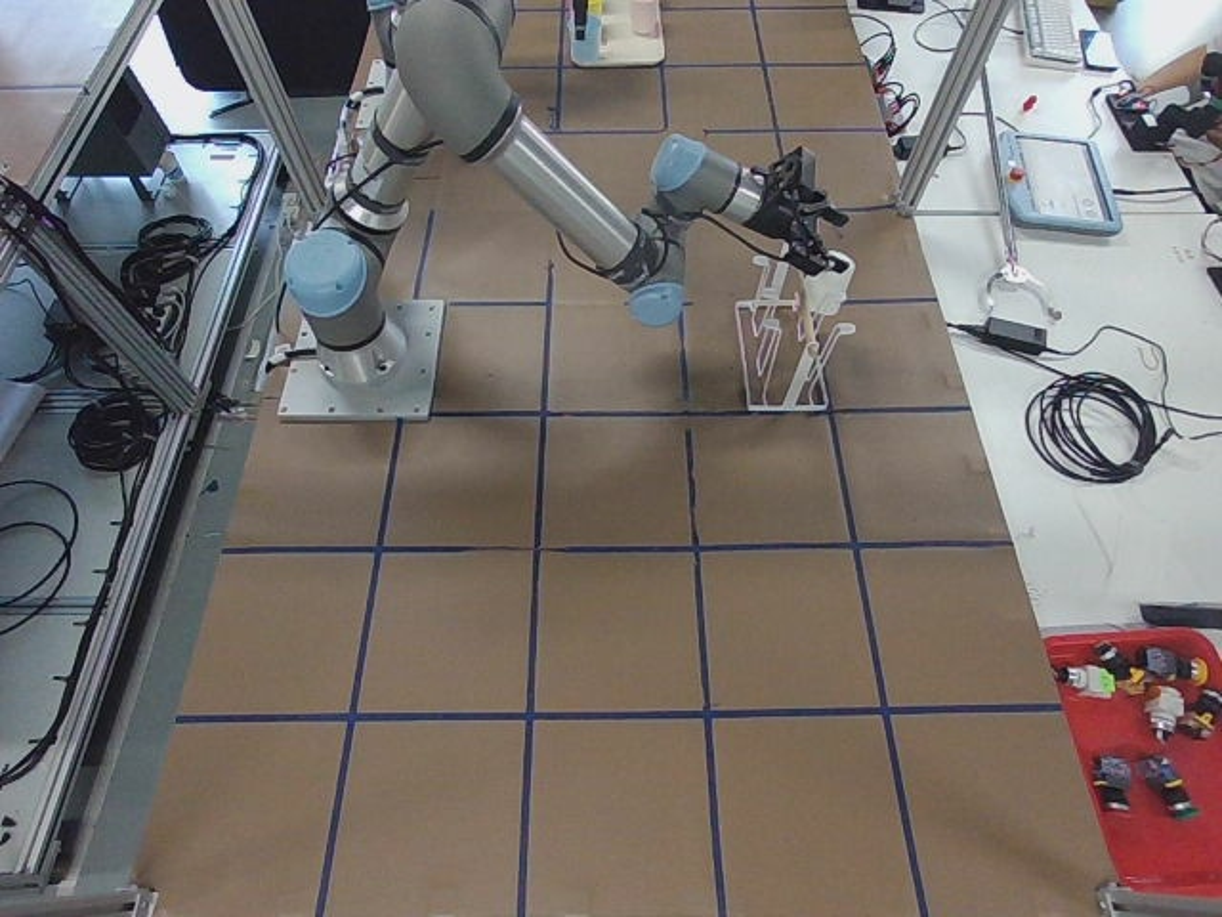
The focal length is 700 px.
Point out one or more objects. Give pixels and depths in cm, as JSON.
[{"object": "black power brick", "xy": [1018, 335], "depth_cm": 133.1}, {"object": "cream plastic tray", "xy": [625, 44], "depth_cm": 169.6}, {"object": "white wire cup rack", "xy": [781, 371], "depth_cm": 120.7}, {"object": "coiled black cable", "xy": [1091, 428], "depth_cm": 123.4}, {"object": "red parts tray", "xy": [1144, 703], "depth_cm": 100.0}, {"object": "aluminium frame post", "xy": [980, 39], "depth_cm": 109.8}]
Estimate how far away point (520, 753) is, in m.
0.921
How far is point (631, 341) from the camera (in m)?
1.257
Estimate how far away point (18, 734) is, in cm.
155.5
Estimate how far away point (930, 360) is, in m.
1.226
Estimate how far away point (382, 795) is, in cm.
90.0
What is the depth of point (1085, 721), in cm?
99.7
